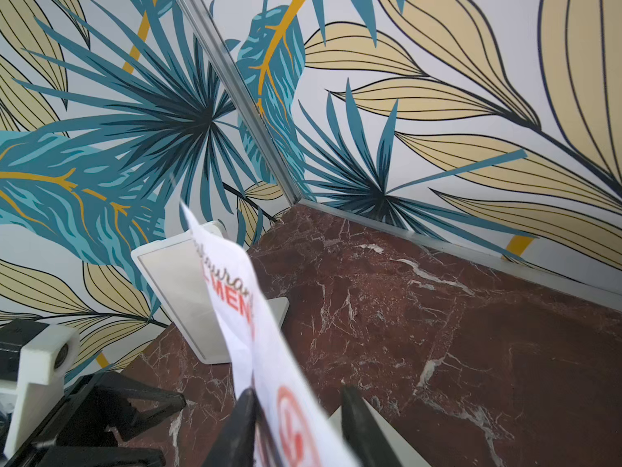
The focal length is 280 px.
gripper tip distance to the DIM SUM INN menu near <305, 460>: 2.6 centimetres
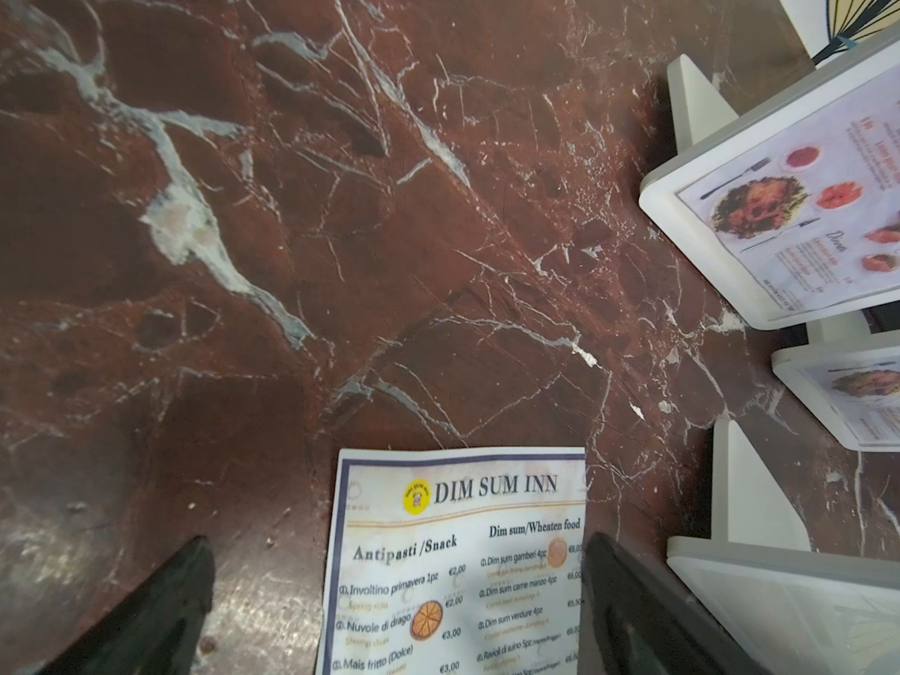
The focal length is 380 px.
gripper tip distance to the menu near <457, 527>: 8.0 centimetres
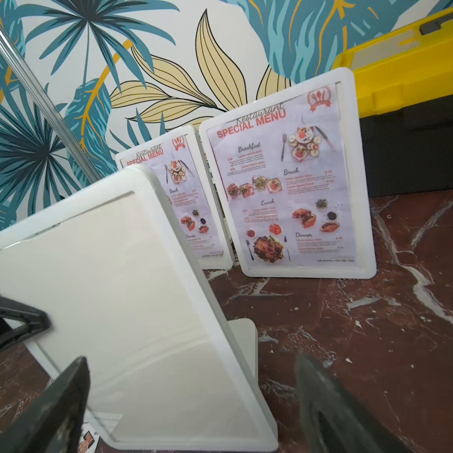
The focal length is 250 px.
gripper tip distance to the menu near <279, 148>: 25.2 centimetres
